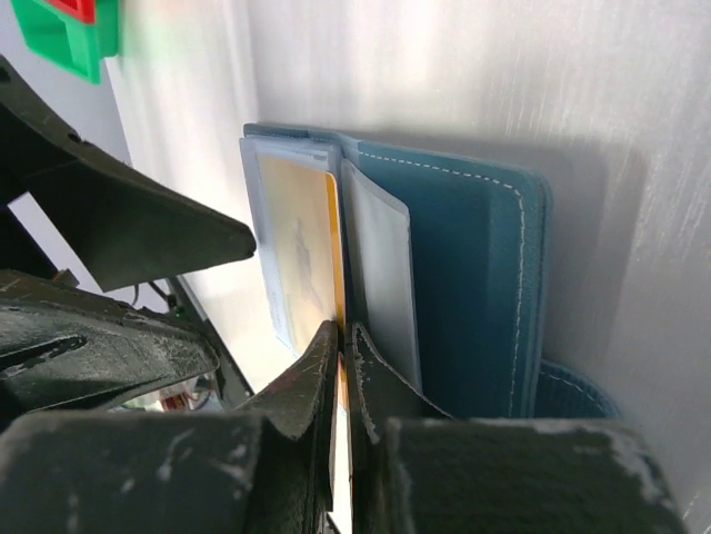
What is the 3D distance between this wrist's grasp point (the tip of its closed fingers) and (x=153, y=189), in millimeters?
96

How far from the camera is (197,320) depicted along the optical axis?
19.52 inches

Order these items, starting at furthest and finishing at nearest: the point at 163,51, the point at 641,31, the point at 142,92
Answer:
the point at 142,92
the point at 163,51
the point at 641,31

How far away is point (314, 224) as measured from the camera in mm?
137

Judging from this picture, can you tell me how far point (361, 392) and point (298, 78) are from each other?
112 millimetres

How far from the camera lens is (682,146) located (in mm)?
61

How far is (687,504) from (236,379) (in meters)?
0.38

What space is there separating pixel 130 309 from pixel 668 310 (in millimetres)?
128

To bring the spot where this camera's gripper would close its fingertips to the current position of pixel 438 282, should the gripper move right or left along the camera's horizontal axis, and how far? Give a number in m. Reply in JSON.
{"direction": "right", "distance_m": 0.023}

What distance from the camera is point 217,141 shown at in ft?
0.83

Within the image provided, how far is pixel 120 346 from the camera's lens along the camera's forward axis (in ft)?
0.41

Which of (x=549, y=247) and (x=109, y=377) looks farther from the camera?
(x=109, y=377)

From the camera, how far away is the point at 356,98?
0.408ft

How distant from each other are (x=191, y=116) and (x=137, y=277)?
0.14 m

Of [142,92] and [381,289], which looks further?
[142,92]

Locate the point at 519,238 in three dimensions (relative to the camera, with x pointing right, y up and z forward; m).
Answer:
(0.031, 0.006, 0.081)

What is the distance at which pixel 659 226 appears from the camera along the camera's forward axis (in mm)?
67

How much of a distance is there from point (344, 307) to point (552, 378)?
0.209 feet

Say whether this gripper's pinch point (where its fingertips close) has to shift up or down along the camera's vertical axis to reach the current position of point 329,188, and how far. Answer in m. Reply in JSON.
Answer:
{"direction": "up", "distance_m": 0.043}

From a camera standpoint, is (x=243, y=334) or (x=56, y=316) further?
(x=243, y=334)

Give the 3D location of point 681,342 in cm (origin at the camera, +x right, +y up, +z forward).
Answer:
(5.2, -1.1, 6.9)

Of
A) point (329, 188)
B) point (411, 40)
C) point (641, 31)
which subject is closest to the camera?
point (641, 31)

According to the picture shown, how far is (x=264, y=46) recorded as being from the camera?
6.43 inches

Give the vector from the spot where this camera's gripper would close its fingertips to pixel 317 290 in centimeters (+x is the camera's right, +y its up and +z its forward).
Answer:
(-0.9, 1.3, 0.0)

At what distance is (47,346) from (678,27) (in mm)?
154

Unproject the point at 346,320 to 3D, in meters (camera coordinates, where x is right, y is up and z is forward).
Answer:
(-0.003, -0.016, 0.135)

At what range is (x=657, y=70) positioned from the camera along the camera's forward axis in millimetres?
61
